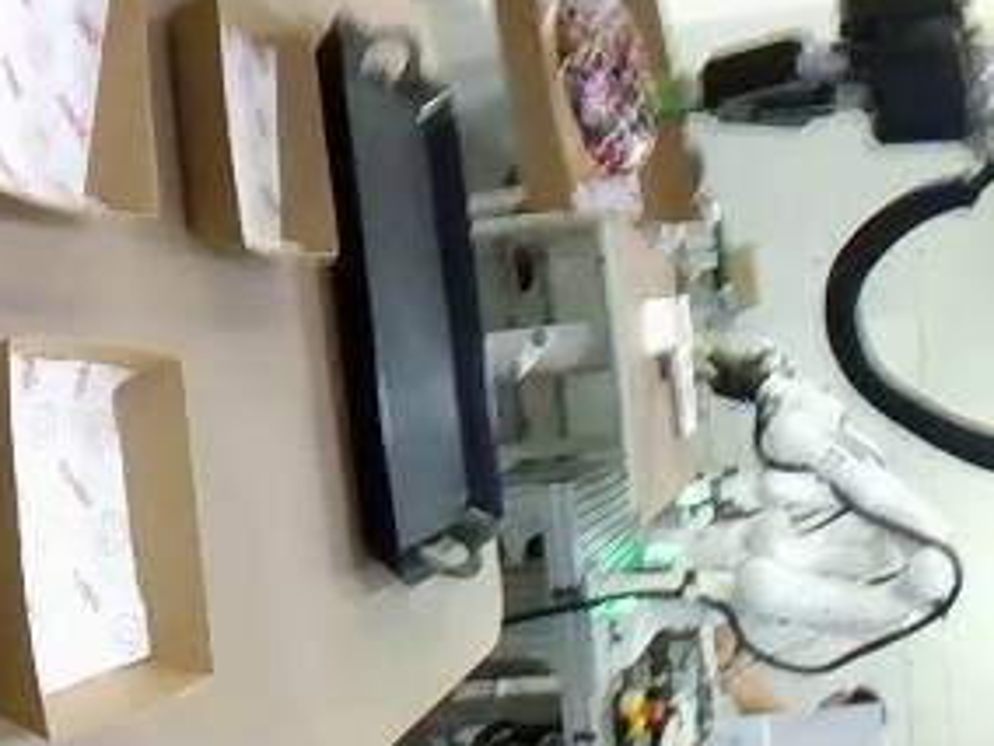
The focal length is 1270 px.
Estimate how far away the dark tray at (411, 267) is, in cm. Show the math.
Physical span: about 40.2 cm
Opposite edges: (377, 35), (437, 571)
Span in pixels = sqrt((437 - 377)^2 + (571 - 35)^2) = 539 px
Distance = focal length * physical span / span in pixels = 1270 * 40.2 / 539 = 94.7 cm
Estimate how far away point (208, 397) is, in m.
0.624
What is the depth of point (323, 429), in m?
0.770
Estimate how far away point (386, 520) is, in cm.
81.2
